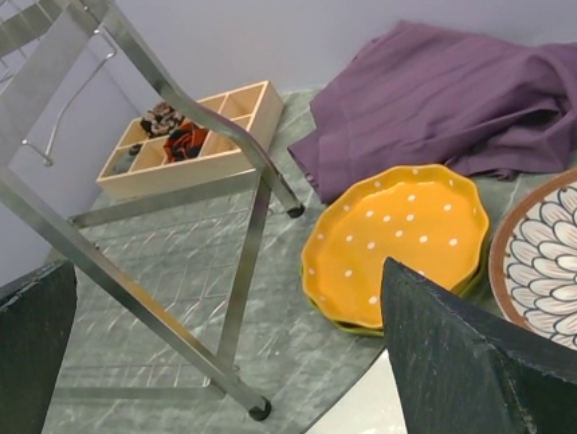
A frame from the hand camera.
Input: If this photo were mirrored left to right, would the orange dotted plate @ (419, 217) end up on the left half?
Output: Yes.
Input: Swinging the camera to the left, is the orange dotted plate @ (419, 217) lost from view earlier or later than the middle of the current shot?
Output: Earlier.
